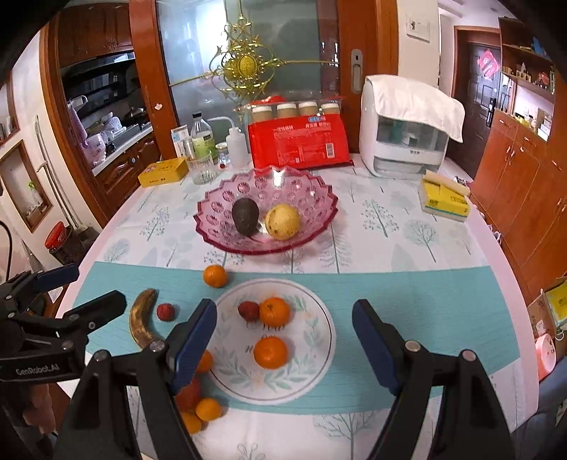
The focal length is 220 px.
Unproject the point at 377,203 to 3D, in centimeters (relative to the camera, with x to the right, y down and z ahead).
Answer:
(22.8, -9.7, 48.9)

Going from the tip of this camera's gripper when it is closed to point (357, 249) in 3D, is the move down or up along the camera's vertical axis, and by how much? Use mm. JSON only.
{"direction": "up", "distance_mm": 25}

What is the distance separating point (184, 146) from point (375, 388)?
843 millimetres

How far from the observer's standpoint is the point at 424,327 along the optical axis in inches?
10.84

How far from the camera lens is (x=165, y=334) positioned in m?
0.298

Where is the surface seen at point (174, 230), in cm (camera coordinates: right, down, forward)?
(-26.6, -3.1, 47.4)

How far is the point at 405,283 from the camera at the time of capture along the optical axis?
0.335 meters

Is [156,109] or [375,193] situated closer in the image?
[375,193]

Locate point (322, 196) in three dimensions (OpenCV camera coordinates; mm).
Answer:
(77, -97, 431)

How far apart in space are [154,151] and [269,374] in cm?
202.4

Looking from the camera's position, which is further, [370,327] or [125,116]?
[125,116]

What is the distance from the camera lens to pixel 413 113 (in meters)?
0.389

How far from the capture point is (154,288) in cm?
36.1

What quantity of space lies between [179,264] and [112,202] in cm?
131.3

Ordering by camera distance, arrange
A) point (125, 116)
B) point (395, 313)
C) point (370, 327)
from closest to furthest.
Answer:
point (370, 327)
point (395, 313)
point (125, 116)

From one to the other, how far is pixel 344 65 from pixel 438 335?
0.746 meters

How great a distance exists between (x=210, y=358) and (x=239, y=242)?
220 mm

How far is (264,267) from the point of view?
1.262 ft

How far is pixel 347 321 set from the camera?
11.94 inches

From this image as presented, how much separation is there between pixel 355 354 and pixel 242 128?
0.772 m

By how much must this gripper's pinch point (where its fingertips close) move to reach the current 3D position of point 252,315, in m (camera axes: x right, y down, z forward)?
(-0.046, 0.066, 0.167)

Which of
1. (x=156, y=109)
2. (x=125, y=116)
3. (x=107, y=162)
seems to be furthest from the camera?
(x=125, y=116)

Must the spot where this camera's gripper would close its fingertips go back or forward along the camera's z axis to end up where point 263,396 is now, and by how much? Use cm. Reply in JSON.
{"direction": "forward", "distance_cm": 10.5}

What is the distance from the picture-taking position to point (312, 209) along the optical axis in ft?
1.442

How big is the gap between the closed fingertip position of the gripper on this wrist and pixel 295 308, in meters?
0.207

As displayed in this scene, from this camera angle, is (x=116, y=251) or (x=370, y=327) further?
(x=116, y=251)

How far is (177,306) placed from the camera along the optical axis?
33.4cm
